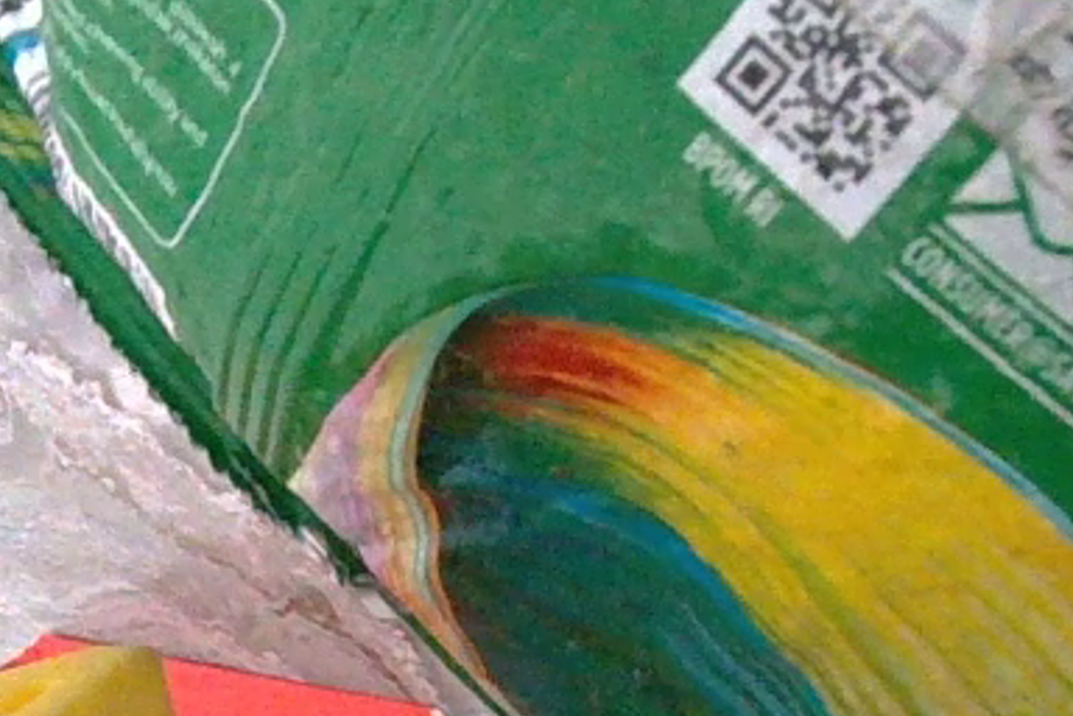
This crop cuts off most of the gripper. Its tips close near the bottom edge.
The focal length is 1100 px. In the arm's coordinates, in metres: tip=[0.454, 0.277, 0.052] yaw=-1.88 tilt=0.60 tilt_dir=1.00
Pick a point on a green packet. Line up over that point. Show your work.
Green packet: at (917, 571)
Going straight down, the gripper lands at: (625, 691)
Gap right in the picture ≈ 0.028 m
Gap up in the picture ≈ 0.028 m
Picture right, in the arm's axes = (cos(yaw), sin(yaw)) = (cos(-1.88), sin(-1.88)) = (-0.304, -0.953)
Picture up, in the arm's axes = (-sin(yaw), cos(yaw)) = (0.953, -0.304)
Move = gap right × picture right + gap up × picture up = 0.028 × (-0.304, -0.953) + 0.028 × (0.953, -0.304) = (0.018, -0.035) m
Goal = tip + move = (0.454, 0.277) + (0.018, -0.035) = (0.472, 0.242) m
Distance to move = √(0.018² + (-0.035)²) = 0.039 m
Lined up to begin with (within 0.02 m)? 0.039 ≥ 0.02, so no
